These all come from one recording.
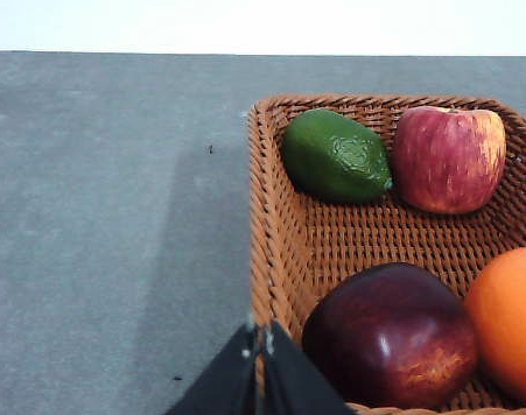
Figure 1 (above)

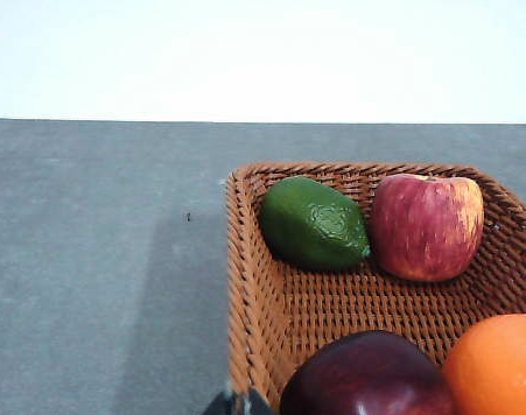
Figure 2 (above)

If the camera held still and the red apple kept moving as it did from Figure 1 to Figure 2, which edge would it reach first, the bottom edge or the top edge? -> The bottom edge.
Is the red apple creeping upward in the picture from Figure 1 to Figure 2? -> No.
